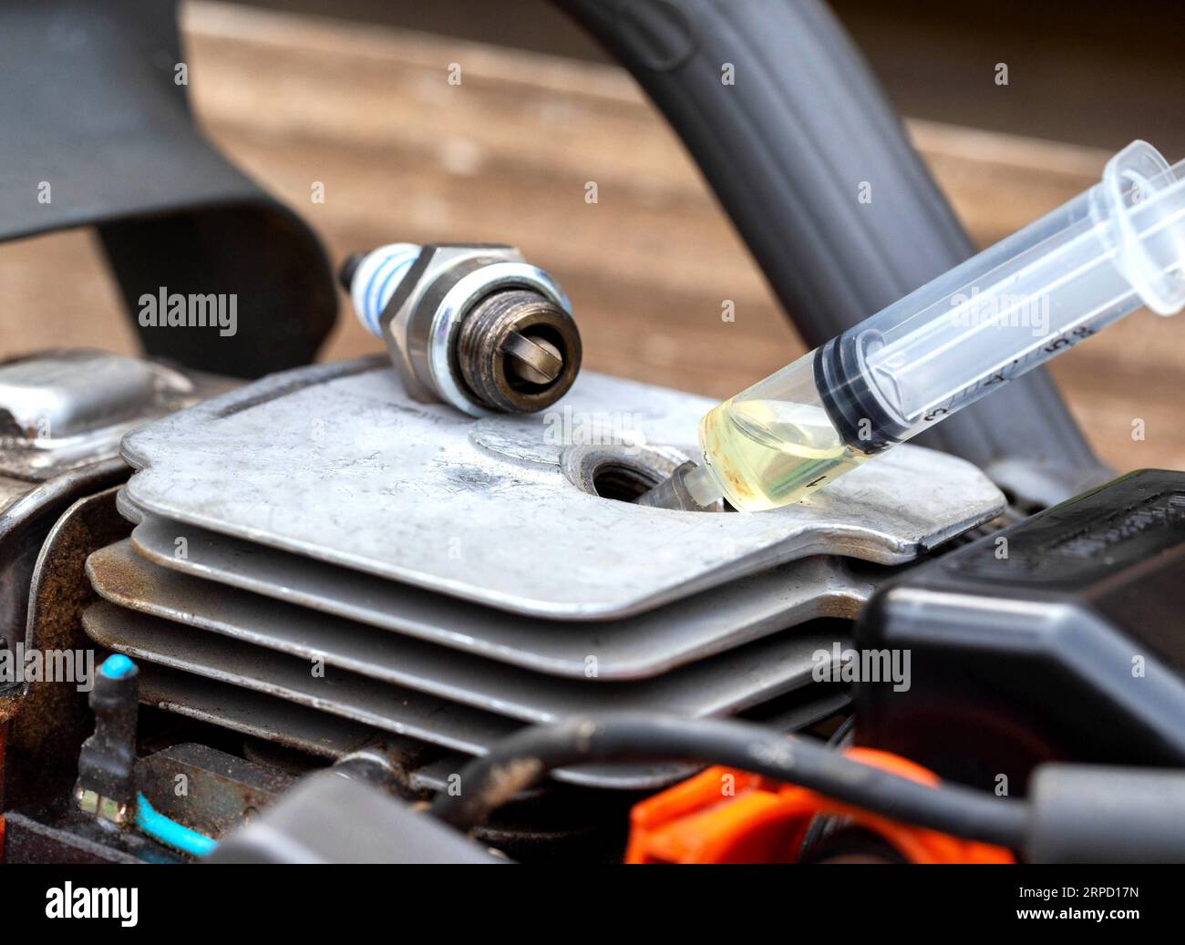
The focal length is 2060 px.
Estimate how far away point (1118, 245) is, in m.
0.246
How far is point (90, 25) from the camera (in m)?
0.341
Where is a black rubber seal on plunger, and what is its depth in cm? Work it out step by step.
Pixel: (852, 398)
Edge pixels: (824, 344), (881, 450)
Apparent size = √((881 − 824)² + (450 − 344)²) = 120 px
Physical size ≈ 1.5 cm
Depth = focal length × physical size / apparent size = 2060 × 1.5 / 120 = 25.8 cm
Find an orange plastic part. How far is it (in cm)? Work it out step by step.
Pixel: (778, 819)
Edge pixels: (633, 819), (1010, 851)
Apparent size = √((1010 − 633)² + (851 − 819)²) = 378 px
Physical size ≈ 4.1 cm
Depth = focal length × physical size / apparent size = 2060 × 4.1 / 378 = 22.3 cm
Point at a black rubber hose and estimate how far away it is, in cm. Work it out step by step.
Pixel: (722, 751)
Edge pixels: (466, 765), (1025, 807)
Apparent size = √((1025 − 466)² + (807 − 765)²) = 561 px
Physical size ≈ 5.7 cm
Depth = focal length × physical size / apparent size = 2060 × 5.7 / 561 = 20.9 cm
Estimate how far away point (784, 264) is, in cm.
33.8
